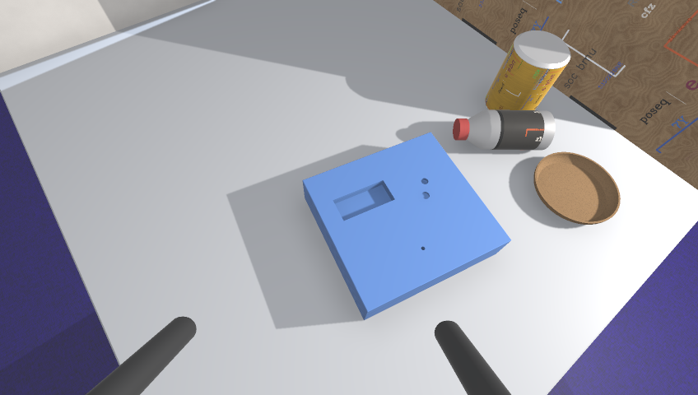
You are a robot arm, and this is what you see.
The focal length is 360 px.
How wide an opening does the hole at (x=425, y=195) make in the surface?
Around 10mm.
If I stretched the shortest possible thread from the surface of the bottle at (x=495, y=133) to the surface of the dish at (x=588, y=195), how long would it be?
Around 9mm.
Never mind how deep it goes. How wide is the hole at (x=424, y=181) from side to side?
Around 9mm.
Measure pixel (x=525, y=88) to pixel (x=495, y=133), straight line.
Around 77mm.
